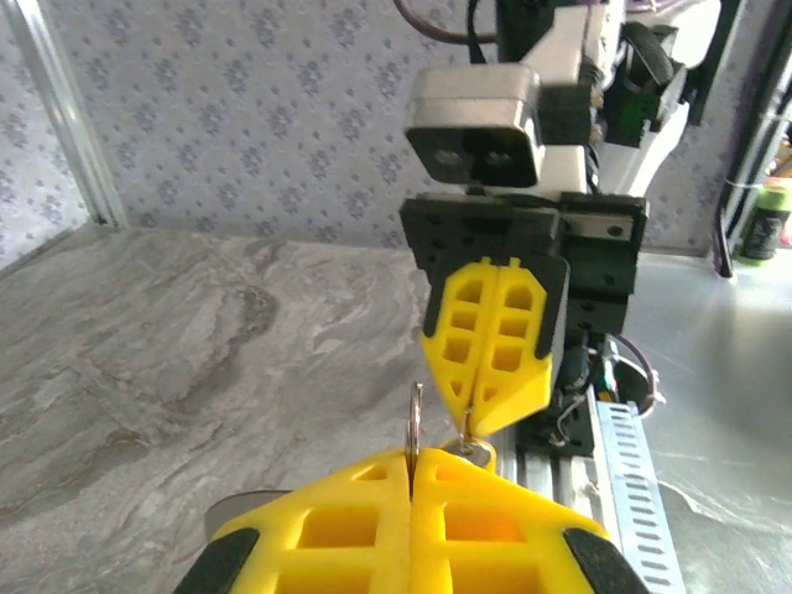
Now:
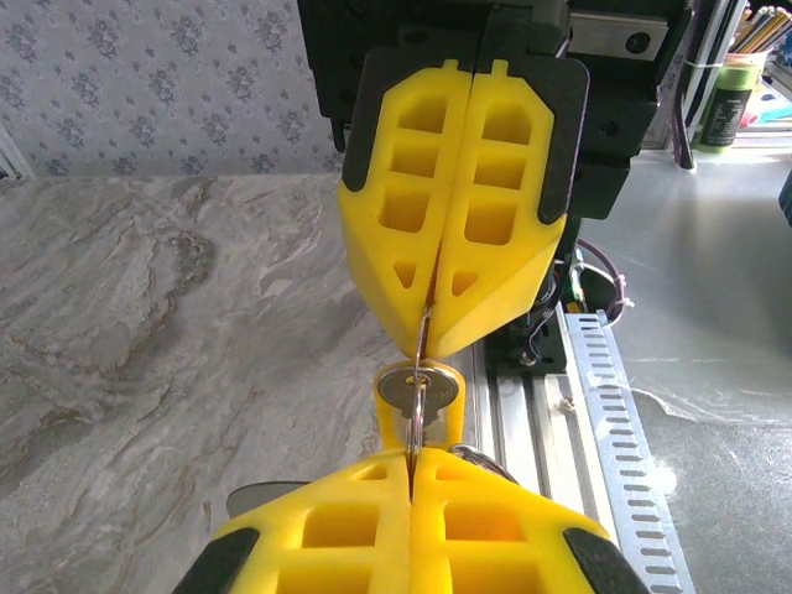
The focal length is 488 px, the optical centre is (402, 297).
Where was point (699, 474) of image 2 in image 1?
[724, 576]
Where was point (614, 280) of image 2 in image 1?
[647, 375]
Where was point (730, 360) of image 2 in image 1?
[762, 466]
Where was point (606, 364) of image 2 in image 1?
[634, 454]
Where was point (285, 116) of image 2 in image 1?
[352, 195]
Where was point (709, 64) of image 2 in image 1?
[748, 185]
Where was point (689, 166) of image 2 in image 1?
[729, 275]
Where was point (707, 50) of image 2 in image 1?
[746, 171]
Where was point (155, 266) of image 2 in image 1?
[222, 314]
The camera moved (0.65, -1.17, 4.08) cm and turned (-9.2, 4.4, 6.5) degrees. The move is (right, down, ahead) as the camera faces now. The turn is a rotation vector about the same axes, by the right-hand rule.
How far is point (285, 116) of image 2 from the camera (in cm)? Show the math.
Match in image 1: (352, 195)
Lens distortion: small
Without the rotation = (352, 195) rotated by (9.2, -4.4, -6.5) degrees = (294, 117)
Disparity in x = 294 - 285 = 9 px, too small to triangulate
Depth ≈ 70.7 cm
